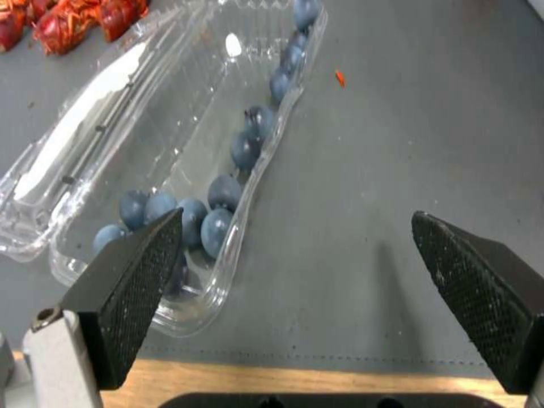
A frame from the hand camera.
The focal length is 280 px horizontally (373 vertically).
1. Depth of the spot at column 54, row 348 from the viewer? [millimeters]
60mm
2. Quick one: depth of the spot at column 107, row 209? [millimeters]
177mm
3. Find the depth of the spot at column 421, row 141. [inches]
6.6in
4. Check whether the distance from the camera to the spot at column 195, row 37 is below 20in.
yep
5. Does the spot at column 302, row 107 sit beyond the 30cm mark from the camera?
nope
